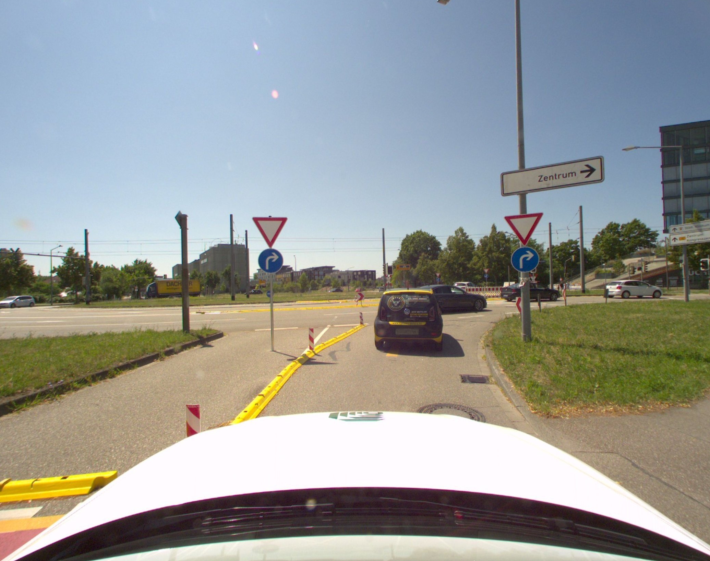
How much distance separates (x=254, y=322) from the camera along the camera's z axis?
14.6 m

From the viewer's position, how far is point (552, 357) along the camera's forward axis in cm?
607

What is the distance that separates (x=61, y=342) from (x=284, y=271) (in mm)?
6118

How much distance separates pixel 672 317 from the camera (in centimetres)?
1236

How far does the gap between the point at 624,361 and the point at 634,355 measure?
0.62m

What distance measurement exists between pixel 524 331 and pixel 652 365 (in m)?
3.62

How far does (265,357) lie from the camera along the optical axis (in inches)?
285

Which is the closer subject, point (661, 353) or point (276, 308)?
point (661, 353)

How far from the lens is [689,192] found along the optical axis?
60.7m

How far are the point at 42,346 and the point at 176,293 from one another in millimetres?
57995

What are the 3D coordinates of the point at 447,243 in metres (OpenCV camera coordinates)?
(19.29, -7.66, 69.75)

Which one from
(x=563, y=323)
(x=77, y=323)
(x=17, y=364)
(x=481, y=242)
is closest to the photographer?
(x=17, y=364)

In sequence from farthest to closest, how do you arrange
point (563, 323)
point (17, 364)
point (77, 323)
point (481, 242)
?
1. point (481, 242)
2. point (77, 323)
3. point (563, 323)
4. point (17, 364)

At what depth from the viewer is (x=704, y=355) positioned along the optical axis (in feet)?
20.4

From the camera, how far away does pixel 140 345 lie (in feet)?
24.8

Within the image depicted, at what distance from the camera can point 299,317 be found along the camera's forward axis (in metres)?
16.0

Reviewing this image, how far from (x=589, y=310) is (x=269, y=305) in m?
19.7

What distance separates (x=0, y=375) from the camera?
208 inches

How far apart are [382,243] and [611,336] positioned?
121 ft

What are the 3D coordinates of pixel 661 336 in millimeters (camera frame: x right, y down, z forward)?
(7348, 1329, 8061)

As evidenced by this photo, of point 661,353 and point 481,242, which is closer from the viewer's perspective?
point 661,353

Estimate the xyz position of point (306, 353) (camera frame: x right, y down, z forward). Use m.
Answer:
(-1.16, 1.69, 7.83)

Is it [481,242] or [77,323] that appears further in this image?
[481,242]
